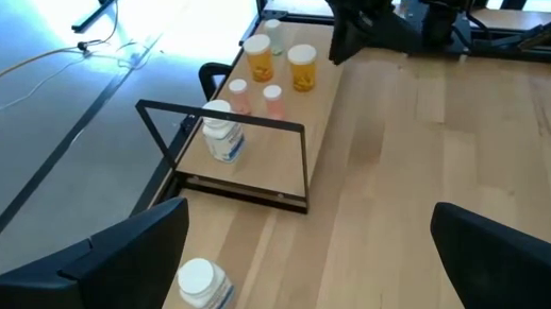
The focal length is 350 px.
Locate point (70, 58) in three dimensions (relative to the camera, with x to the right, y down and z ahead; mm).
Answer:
(-1347, -629, 2266)

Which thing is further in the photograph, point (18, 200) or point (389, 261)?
point (18, 200)

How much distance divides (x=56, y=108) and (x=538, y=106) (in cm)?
220.6

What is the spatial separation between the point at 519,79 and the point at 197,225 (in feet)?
2.009

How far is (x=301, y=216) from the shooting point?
19.28 inches

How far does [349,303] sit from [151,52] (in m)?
2.181

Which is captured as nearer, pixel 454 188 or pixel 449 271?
pixel 449 271

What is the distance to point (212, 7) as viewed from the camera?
2.481 metres

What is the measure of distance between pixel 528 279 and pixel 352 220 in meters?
0.417

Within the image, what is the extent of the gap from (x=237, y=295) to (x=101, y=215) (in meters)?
1.280

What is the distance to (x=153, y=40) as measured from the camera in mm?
2296

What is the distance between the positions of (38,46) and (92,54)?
0.454 metres

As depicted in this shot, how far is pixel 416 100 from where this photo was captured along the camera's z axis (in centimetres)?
60.5

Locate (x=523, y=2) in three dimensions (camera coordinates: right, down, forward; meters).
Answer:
(0.958, -0.587, 1.306)

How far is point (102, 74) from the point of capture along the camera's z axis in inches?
83.76

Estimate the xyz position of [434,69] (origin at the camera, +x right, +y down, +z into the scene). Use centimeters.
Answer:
(30.2, -16.2, 64.9)

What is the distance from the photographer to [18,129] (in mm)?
1899

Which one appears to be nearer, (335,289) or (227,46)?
(335,289)

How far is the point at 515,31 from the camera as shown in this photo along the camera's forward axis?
26.02 inches

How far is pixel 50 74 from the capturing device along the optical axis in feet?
7.147

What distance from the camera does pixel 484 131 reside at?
0.547 metres

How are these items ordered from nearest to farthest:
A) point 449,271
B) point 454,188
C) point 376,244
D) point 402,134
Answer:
point 449,271 < point 376,244 < point 454,188 < point 402,134

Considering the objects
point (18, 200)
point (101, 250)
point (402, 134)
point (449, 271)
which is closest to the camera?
point (101, 250)
